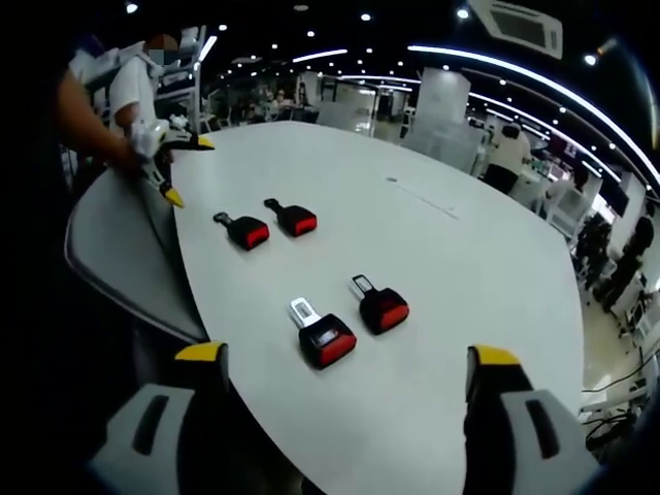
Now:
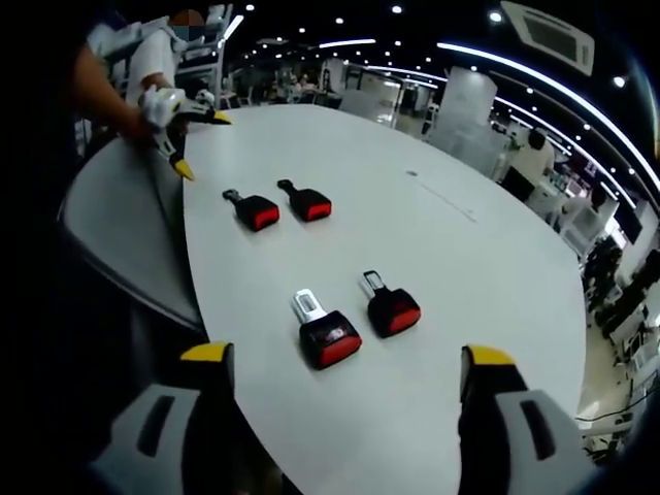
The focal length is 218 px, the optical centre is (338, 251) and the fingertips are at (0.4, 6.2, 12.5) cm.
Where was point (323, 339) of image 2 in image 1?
[321, 340]
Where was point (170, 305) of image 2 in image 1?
[174, 323]
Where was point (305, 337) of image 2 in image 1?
[305, 340]
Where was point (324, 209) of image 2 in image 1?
[310, 224]
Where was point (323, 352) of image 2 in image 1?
[321, 352]
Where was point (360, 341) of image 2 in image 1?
[355, 340]
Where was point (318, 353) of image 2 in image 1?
[317, 353]
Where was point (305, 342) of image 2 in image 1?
[305, 345]
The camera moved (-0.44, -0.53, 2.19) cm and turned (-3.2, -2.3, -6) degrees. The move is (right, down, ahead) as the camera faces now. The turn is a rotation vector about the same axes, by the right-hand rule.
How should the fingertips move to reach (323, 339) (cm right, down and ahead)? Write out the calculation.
Same point in image 1: (321, 340)
Lens distortion: small
Corrected for the turn = (321, 340) rotated by (3.2, 2.3, 6) degrees = (322, 324)
Parallax in y = 324 - 339 = -15 px
Pixels from centre = 324 - 251 = 73 px
Depth = (focal length * move down - pixels from centre * move ahead) / parallax = (218 * (-0.53) - 73 * 2.19) / (-15) = (-115.54 - 159.87) / (-15) = -275.41 / (-15) = 18.4 cm
Right of the camera: about -1.3 cm
Down from the camera: about 7.9 cm
Offset = (right, down, depth) - fingertips = (-1.3, 7.9, 18.4) - (0.4, 6.2, 12.5) = (-1.7, 1.7, 5.9) cm
Is that point where the fingertips would close? no
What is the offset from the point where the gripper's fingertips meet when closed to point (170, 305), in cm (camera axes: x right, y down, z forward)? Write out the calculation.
Same point in image 1: (174, 323)
Lens distortion: too large to triangulate
Depth: about 18.3 cm
Right of the camera: about -18.5 cm
Down from the camera: about 6.0 cm
Offset = (right, down, depth) - fingertips = (-18.5, 6.0, 18.3) - (0.4, 6.2, 12.5) = (-18.9, -0.2, 5.8) cm
Is that point where the fingertips would close? no
